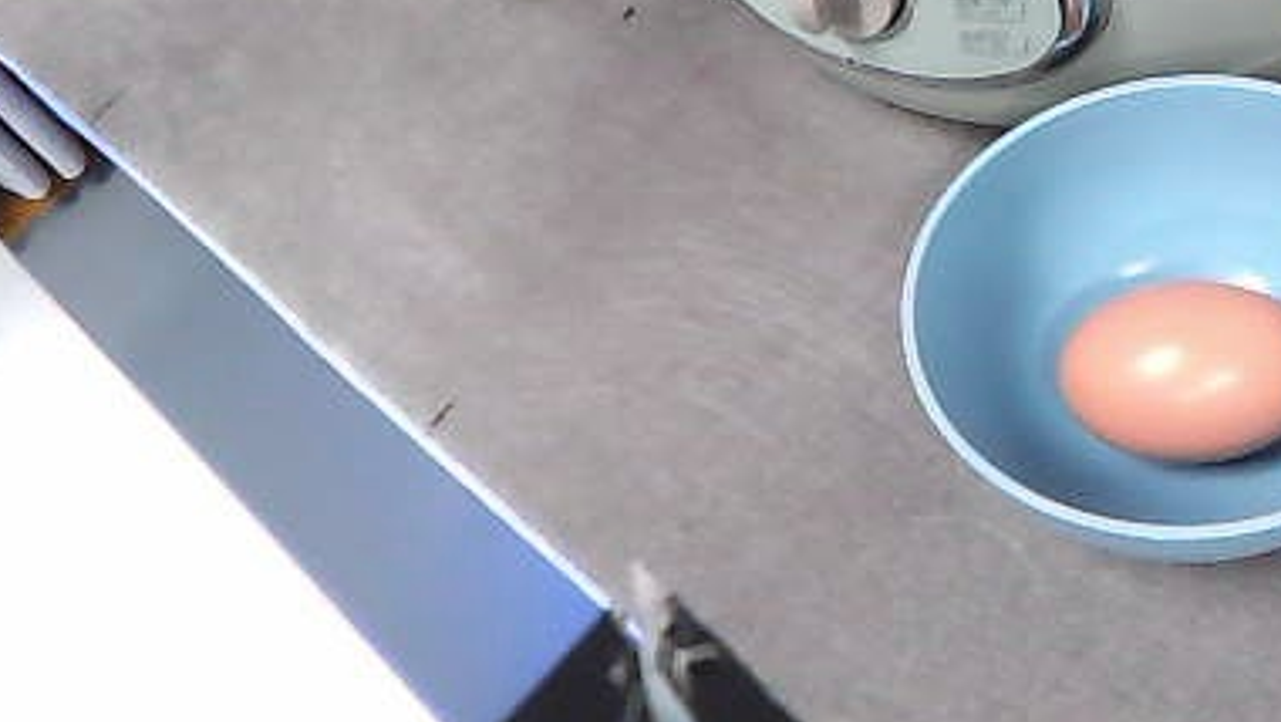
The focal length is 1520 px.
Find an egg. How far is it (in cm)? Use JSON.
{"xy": [1191, 369], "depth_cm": 34.8}
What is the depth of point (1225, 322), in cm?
34.9
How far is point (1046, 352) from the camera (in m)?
0.389
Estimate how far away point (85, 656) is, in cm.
45.8
